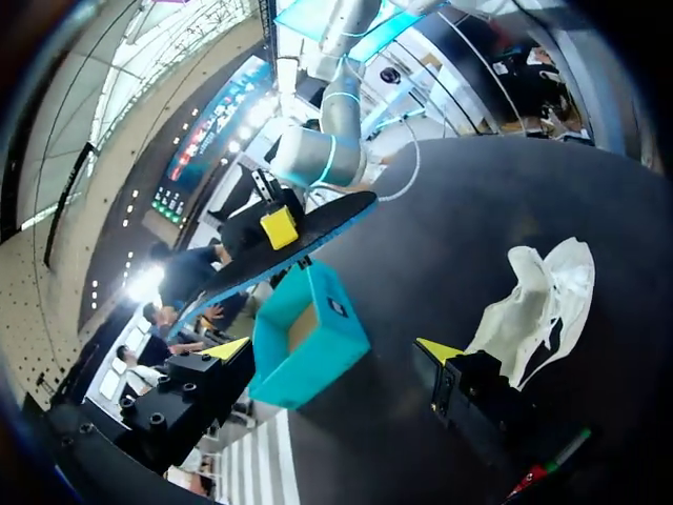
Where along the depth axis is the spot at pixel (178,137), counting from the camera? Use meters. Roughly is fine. 4.73 meters from the camera.
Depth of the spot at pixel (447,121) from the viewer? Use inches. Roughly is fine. The depth is 47 inches.
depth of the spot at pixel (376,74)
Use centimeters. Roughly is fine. The depth is 304 centimeters.
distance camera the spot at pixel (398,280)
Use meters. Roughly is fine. Maybe 0.50 meters.
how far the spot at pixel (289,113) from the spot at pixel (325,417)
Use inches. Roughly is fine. approx 287 inches
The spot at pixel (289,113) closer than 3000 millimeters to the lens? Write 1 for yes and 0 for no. 0
